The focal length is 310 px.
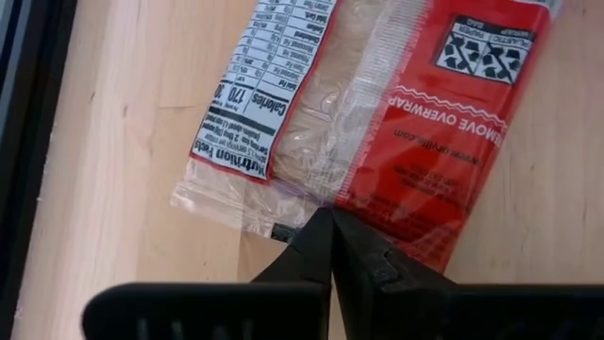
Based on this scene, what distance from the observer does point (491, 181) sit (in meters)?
0.088

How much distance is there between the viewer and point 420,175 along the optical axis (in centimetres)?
9.0

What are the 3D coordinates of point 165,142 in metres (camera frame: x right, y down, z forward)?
(-0.054, -0.012, 0.118)

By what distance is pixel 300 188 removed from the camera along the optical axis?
98mm

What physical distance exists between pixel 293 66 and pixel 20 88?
5.17 inches

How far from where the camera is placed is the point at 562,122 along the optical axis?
85mm

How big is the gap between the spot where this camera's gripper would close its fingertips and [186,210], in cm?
5.3

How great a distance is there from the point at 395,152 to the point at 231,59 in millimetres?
65

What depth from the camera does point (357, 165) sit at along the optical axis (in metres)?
0.094

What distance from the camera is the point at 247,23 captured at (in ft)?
0.381

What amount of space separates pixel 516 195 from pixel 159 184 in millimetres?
119

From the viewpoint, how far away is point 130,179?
0.120 metres

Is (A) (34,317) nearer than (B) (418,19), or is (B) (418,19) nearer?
(B) (418,19)

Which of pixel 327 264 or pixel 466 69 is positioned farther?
pixel 466 69

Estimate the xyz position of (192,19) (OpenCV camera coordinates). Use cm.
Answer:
(-4.5, -6.2, 12.3)

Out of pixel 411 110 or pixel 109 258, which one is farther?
pixel 109 258

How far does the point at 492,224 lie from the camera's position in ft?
0.284

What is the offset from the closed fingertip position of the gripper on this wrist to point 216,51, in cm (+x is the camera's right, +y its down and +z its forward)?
(-4.4, -6.6, 0.8)

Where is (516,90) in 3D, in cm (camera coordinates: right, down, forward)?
(6.1, -2.4, 8.8)

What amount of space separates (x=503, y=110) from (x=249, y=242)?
8.9 centimetres

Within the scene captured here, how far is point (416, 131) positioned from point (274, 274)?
5.9cm

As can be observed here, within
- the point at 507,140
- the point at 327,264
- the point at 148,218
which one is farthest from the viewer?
the point at 148,218

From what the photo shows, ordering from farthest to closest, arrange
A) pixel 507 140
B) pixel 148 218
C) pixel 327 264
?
pixel 148 218 > pixel 507 140 > pixel 327 264

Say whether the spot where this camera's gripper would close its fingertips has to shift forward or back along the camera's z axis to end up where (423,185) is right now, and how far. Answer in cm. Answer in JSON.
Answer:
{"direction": "back", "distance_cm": 2.0}

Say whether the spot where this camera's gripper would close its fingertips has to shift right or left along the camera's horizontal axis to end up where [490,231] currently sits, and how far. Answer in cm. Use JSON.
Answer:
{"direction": "right", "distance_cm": 4.3}

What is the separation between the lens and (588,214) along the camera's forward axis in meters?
0.081
